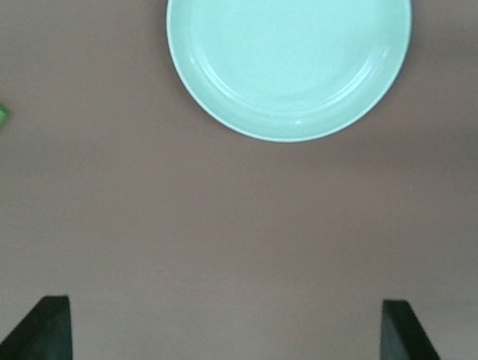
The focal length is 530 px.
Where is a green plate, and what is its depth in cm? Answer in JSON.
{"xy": [291, 3], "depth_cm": 44.6}
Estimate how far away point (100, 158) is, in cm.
49.9
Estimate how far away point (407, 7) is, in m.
0.424
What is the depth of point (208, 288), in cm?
55.2
